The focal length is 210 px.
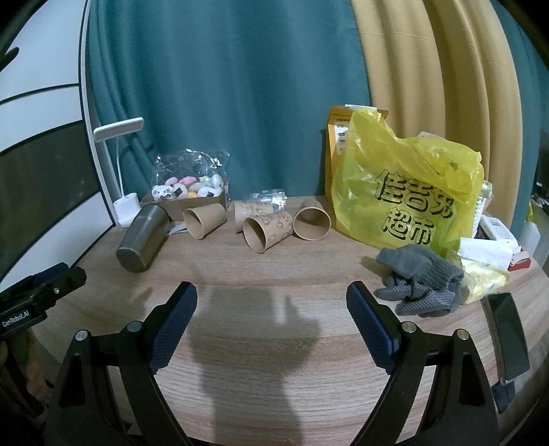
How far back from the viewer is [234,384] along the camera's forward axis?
191 millimetres

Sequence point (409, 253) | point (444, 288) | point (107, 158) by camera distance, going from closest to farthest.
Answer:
point (444, 288), point (409, 253), point (107, 158)

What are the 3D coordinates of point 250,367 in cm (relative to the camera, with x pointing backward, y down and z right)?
(-21.1, 16.9, -2.4)

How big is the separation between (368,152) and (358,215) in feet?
0.41

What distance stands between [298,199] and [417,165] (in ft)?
1.19

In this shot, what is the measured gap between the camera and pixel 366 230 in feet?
1.25

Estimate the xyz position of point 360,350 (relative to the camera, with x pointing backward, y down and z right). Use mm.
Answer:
(-209, 152, 110)

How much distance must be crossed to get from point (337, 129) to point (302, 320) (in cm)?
41.5

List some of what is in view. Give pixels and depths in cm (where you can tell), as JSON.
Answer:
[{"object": "phone", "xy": [507, 336]}, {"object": "yellow plastic bag", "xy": [408, 196], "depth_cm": 32.7}]

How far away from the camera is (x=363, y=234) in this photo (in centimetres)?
38.5

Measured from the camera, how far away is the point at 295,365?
0.683ft

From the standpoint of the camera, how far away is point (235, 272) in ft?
1.20

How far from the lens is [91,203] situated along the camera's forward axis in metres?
0.47

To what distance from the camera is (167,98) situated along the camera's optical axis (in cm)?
46.0

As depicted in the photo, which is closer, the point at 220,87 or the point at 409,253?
the point at 409,253

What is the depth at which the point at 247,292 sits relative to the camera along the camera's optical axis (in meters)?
0.32

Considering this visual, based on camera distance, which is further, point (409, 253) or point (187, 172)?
point (187, 172)

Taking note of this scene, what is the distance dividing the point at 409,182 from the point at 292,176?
1.065ft
